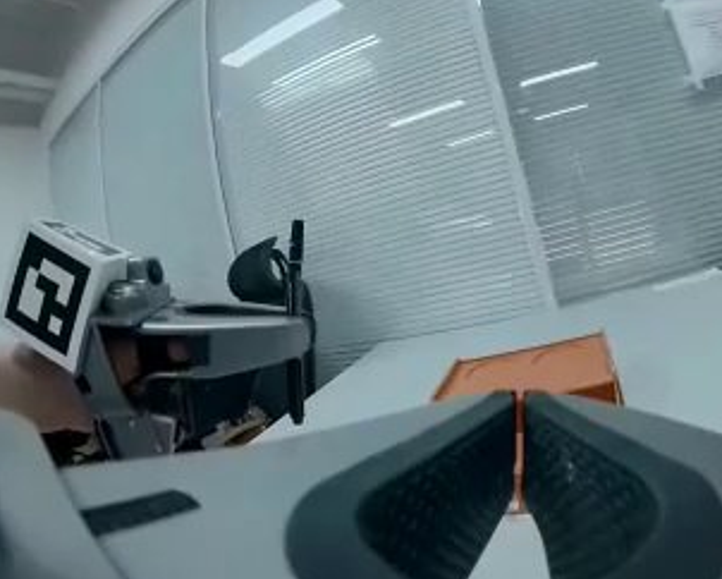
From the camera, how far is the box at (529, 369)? 46.8 centimeters
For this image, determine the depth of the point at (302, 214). 125.6 centimeters
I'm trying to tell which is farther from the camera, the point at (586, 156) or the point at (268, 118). the point at (268, 118)
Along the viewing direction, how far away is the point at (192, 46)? 143.1 centimeters
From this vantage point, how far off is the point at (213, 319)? 24.3 centimeters
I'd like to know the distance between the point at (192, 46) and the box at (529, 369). 178.9 centimeters
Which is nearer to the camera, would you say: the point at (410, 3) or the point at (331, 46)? the point at (410, 3)
